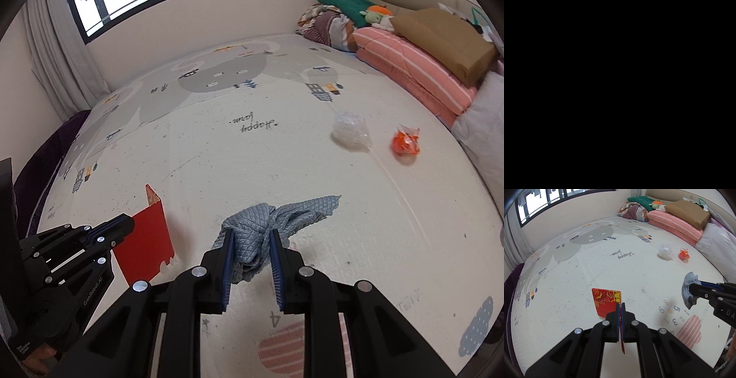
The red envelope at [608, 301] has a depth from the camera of 19.3 centimetres.
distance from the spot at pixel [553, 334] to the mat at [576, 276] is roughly 26.5 centimetres
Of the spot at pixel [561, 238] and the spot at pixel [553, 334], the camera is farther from the spot at pixel [561, 238].
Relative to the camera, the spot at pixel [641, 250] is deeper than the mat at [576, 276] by 8.9 centimetres.
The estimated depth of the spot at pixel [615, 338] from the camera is 6.6 centimetres.
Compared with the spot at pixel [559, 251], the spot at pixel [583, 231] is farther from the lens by 20.6 centimetres.
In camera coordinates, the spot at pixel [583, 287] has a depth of 32.3 centimetres.
